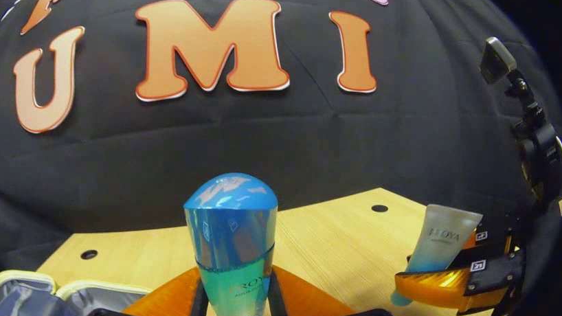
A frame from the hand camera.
Question: Between the blue bottle @ column 232, row 253 and point column 97, row 213, which is further from where the shot was taken? Answer in JSON.
Answer: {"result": "point column 97, row 213"}

Question: Between point column 141, row 244 and point column 381, row 213, which is further from where the shot was taken? Answer in JSON.
Answer: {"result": "point column 381, row 213"}

Question: 23 cm — is point column 98, row 96 closer than that to the camera? Answer in JSON.
Answer: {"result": false}

Question: Check whether the distance from the camera to point column 103, row 246 is below 100 cm. Answer in JSON.
Answer: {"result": true}

Question: How far away does point column 181, row 16 sit from the point where this was shot (cm)? Roughly is fine. Answer in JSON.
Answer: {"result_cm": 40}

